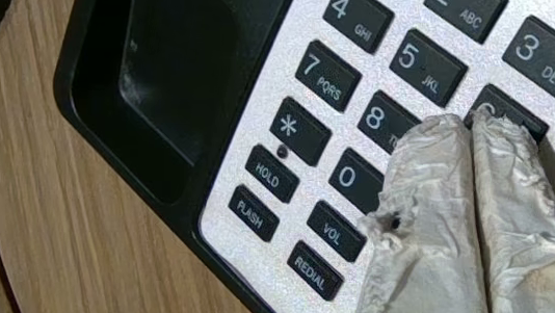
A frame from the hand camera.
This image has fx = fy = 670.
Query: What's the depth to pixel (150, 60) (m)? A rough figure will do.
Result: I'd estimate 0.21 meters.
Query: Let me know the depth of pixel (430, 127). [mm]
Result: Roughly 114 millimeters from the viewpoint.
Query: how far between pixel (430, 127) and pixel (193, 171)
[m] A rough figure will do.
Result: Roughly 0.09 meters.
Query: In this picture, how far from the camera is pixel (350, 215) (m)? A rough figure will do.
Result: Around 0.15 meters.
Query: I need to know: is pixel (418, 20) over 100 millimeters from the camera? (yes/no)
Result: yes
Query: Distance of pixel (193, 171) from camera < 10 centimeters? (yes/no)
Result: no
